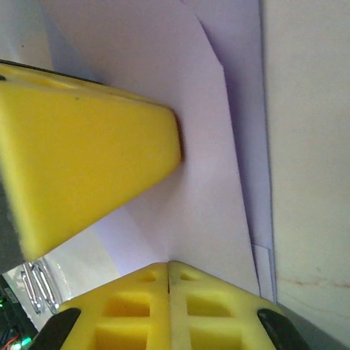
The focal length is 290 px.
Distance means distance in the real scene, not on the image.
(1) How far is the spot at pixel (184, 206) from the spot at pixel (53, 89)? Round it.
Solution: 2 inches
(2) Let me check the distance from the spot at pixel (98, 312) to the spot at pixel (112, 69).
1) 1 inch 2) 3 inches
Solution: 2
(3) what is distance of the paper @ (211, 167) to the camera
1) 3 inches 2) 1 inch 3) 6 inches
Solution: 1
